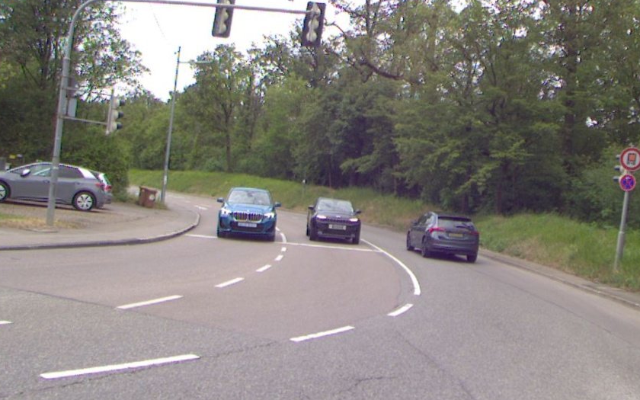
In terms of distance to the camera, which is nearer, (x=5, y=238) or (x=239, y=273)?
(x=239, y=273)

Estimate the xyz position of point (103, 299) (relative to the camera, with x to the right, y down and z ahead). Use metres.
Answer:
(-2.59, 1.16, 9.24)

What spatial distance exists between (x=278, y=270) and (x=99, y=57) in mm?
26887

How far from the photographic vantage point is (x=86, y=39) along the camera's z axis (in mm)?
38725

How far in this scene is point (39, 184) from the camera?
86.5 ft

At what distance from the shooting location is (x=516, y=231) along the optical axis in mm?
29971

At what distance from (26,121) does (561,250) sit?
26.4 metres

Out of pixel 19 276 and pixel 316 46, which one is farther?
pixel 316 46

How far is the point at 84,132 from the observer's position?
37309mm

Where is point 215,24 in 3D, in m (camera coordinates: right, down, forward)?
(-2.42, -3.94, 17.83)

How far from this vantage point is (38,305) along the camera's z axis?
8444 millimetres

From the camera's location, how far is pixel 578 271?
21007mm

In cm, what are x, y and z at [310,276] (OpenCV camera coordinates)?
(-17, 145, 1493)

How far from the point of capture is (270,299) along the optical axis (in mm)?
10963

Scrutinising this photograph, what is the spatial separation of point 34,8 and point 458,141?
21.0 m

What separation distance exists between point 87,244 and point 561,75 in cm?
3314

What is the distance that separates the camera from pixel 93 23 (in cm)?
3881

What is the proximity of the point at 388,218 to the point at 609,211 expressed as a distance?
15658 millimetres

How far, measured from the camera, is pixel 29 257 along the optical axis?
526 inches

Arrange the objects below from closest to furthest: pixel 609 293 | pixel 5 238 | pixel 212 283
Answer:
pixel 212 283, pixel 5 238, pixel 609 293

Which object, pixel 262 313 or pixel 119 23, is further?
pixel 119 23

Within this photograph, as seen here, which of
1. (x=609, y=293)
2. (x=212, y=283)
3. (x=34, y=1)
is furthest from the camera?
(x=34, y=1)

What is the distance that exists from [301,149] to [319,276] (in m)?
53.5
